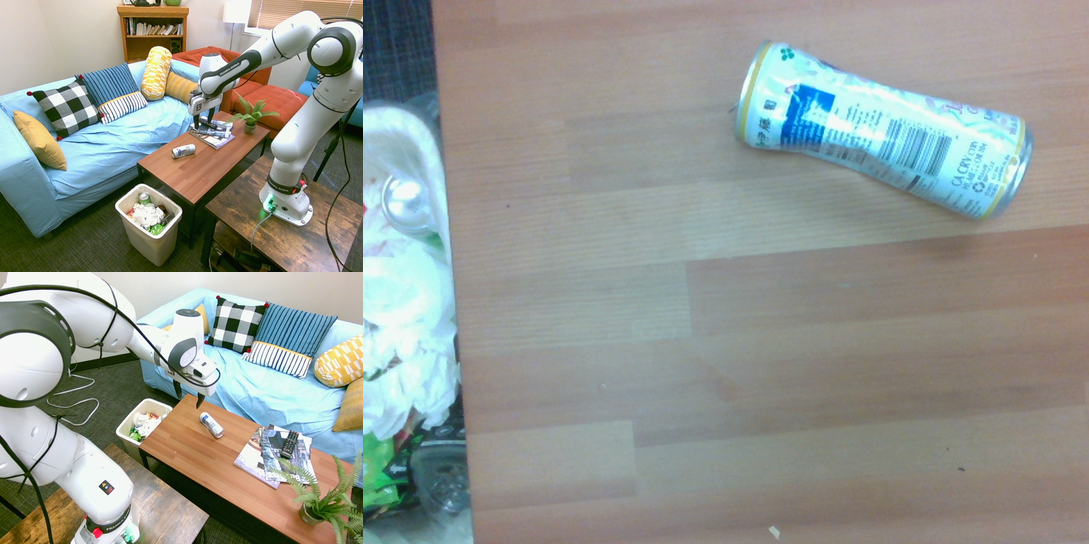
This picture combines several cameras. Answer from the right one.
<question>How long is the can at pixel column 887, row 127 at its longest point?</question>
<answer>0.147m.</answer>
